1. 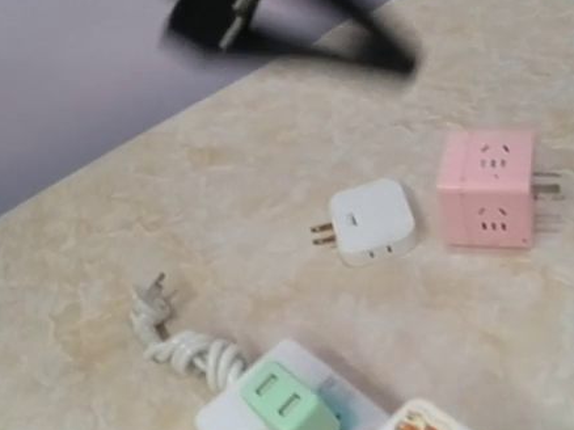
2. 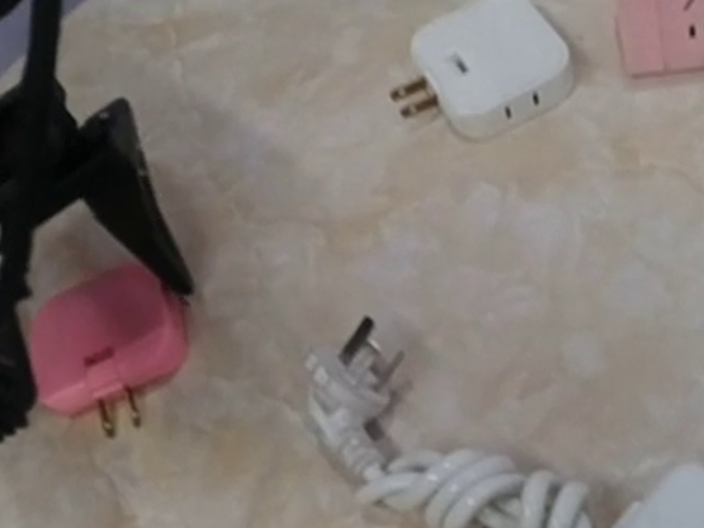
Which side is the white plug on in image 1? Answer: right
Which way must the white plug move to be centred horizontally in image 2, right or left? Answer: left
